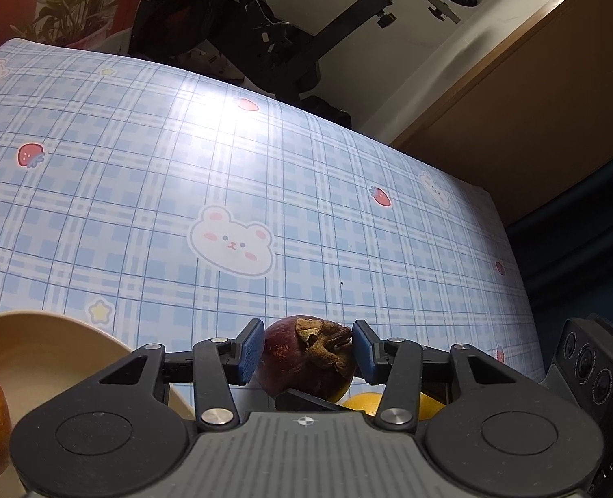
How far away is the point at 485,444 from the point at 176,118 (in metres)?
0.294

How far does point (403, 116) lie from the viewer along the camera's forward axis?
702 millimetres

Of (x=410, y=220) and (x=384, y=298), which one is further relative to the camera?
(x=410, y=220)

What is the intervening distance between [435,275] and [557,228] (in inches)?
17.34

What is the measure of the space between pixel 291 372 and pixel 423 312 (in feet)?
0.637

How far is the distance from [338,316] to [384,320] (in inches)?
1.92

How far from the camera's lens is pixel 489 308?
0.359m

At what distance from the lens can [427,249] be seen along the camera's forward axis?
0.335 meters

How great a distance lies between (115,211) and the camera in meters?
0.180

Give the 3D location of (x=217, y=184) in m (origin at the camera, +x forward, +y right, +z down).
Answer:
(0.232, -0.071, -0.052)

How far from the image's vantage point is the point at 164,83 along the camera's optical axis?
251mm

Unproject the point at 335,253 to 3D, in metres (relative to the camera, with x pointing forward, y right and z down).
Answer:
(0.262, 0.025, 0.004)

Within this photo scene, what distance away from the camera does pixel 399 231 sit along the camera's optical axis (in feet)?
1.050

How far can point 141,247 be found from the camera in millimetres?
181

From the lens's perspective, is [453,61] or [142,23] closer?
[453,61]

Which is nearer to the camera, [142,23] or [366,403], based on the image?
[366,403]

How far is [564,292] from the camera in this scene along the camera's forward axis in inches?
18.01
